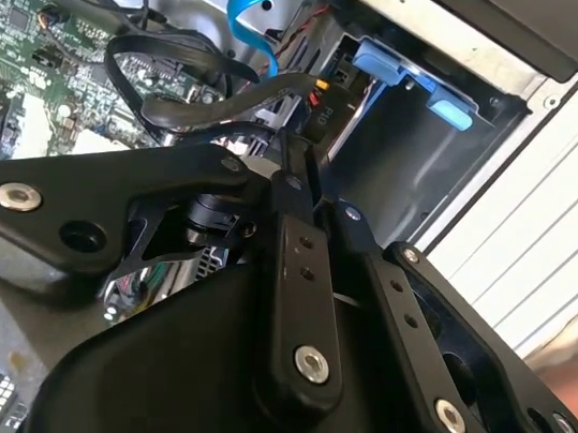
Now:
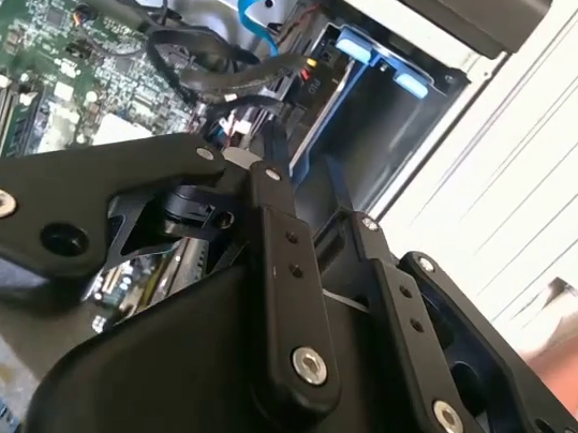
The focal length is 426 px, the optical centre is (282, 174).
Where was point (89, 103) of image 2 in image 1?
[62, 118]
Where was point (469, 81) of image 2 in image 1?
[529, 111]
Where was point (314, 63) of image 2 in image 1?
[326, 86]
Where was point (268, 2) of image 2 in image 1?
[266, 4]
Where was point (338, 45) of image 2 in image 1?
[356, 62]
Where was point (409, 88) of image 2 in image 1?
[448, 118]
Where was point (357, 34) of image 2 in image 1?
[382, 49]
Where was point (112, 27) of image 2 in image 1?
[86, 31]
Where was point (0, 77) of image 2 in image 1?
out of view
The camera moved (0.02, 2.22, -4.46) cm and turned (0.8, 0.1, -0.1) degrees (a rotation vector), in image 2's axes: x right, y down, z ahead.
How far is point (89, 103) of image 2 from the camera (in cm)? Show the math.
Same point in image 1: (62, 118)
Lens distortion: small
With the camera's turn undone = (62, 118) rotated by (-0.8, -0.1, 0.1) degrees = (62, 124)
Parallax in x = 62 - 89 = -27 px
Pixels from centre = 62 - 282 = -220 px
Depth = (focal length · move right - pixels from centre · move ahead) / parallax = (426 · 0.02 - (-220) · (-4.46)) / (-27) = (8.52 - 981.2) / (-27) = -972.68 / (-27) = 36.0 cm
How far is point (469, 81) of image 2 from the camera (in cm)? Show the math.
Same point in image 1: (529, 111)
Lens distortion: small
With the camera's turn undone = (529, 111) rotated by (-0.8, -0.1, 0.1) degrees = (528, 118)
Parallax in x = 528 - 469 = 59 px
Pixels from centre = 528 - 282 = 246 px
Depth = (focal length · move right - pixels from centre · move ahead) / parallax = (426 · 0.02 - 246 · (-4.46)) / 59 = (8.52 - (-1097.16)) / 59 = 1105.68 / 59 = 18.7 cm
